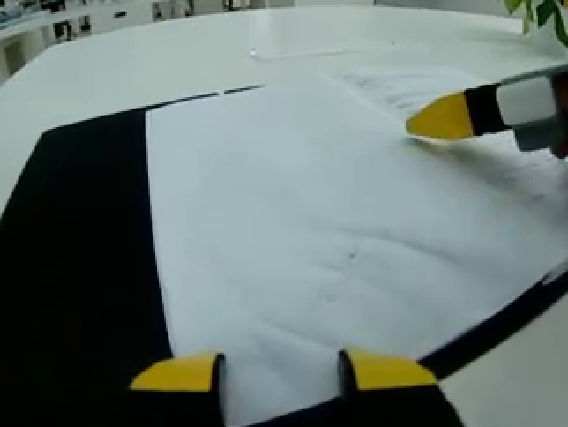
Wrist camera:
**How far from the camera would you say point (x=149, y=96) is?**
Around 36.1 centimetres.

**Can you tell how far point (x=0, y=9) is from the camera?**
Around 364.9 centimetres.

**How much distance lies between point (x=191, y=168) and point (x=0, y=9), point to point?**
Around 609.5 centimetres.

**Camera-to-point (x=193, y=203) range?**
Around 20.2 centimetres.

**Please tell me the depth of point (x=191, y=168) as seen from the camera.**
Around 23.2 centimetres.

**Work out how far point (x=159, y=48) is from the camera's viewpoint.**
Around 56.5 centimetres.

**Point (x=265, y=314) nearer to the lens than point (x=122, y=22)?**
Yes.

